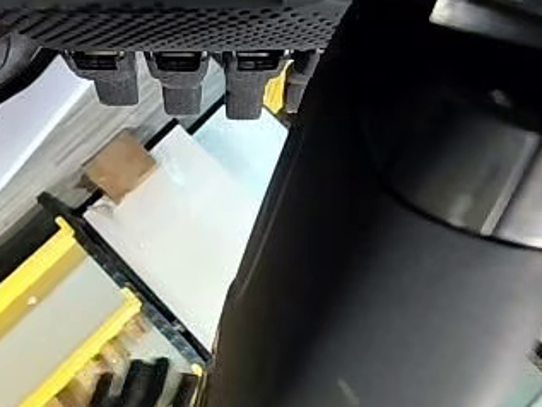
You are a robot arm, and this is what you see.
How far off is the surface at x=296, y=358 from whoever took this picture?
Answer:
It's 6.6 centimeters away.
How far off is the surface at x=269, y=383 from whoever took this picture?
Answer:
It's 7.1 centimeters away.
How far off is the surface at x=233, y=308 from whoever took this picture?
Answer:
It's 7.8 centimeters away.
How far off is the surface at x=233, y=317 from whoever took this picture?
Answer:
It's 7.8 centimeters away.
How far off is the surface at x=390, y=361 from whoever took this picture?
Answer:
It's 6.2 centimeters away.
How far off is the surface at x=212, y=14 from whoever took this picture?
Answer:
It's 6.7 centimeters away.
